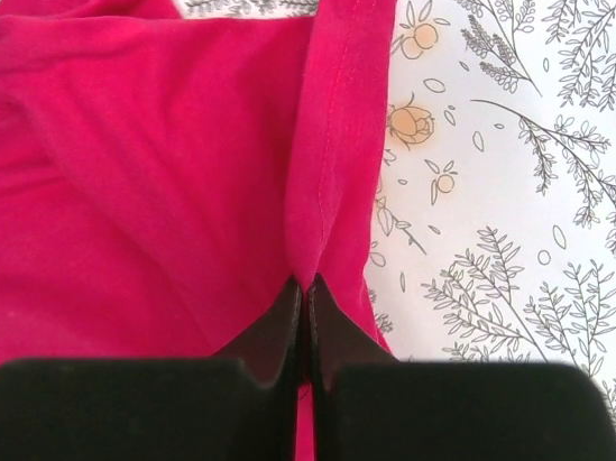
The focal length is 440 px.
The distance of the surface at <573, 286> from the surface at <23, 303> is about 9.3 in.
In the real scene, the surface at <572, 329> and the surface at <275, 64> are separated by 6.8 in, point to point.
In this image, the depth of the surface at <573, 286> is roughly 7.6 in.
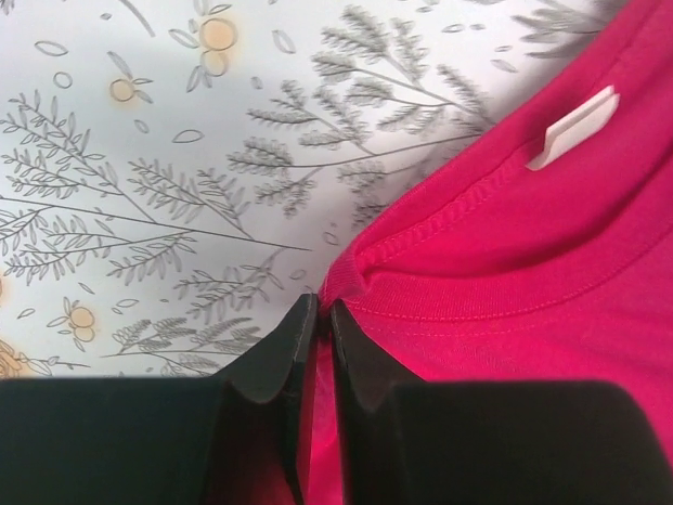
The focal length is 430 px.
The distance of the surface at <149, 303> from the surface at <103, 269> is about 0.9 in.
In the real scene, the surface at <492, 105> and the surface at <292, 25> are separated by 3.2 in, point to point.
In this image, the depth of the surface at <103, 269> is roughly 6.9 in.
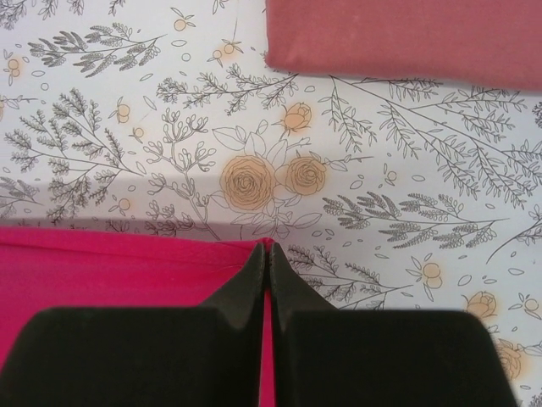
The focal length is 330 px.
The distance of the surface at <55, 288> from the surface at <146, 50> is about 7.1 in.
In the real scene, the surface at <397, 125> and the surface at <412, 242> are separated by 3.0 in, point to point.
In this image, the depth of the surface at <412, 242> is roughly 8.6 in.
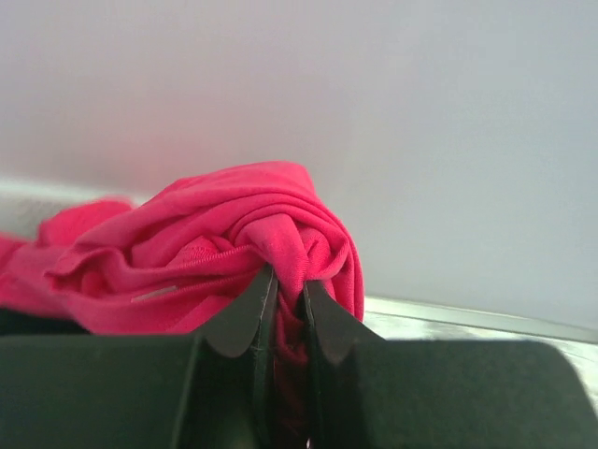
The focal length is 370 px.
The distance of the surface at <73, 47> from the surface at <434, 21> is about 10.0 in.
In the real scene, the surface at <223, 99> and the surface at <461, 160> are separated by 8.5 in, point to point.
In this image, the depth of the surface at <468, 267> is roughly 18.3 in.
